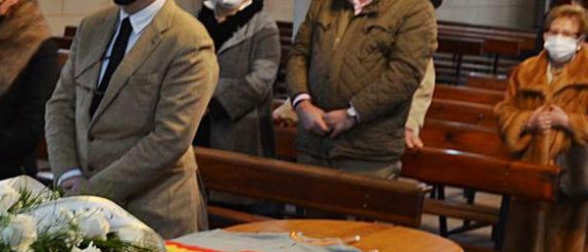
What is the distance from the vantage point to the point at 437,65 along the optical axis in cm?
1535

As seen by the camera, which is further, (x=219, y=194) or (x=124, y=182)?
(x=219, y=194)

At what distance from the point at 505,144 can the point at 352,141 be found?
83cm

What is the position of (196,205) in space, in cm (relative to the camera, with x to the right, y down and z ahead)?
(-27, 22, 430)

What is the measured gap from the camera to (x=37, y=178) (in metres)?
5.05

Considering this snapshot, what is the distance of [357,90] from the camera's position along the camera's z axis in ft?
19.1

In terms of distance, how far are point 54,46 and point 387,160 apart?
154cm

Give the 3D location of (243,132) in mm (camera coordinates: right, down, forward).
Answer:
(-201, 24, 6136)

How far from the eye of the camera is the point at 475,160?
6.23 m

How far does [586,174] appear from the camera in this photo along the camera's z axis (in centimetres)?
622

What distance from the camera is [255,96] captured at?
6.05m

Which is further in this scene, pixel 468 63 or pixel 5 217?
pixel 468 63

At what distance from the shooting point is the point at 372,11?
5792 mm

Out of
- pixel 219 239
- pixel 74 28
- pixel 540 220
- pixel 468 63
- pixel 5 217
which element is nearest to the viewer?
pixel 5 217

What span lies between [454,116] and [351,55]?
2791 millimetres

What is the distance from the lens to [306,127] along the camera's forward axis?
19.2ft

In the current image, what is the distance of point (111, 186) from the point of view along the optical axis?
13.4 feet

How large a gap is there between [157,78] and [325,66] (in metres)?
1.83

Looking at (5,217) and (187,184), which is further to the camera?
(187,184)

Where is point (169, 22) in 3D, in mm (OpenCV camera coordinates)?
(-335, -279, 4160)

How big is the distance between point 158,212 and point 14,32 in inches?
39.9

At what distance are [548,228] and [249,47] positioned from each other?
143cm

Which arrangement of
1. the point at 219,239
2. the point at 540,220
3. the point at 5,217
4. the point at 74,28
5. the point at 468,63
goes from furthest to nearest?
the point at 468,63 > the point at 74,28 > the point at 540,220 > the point at 219,239 > the point at 5,217
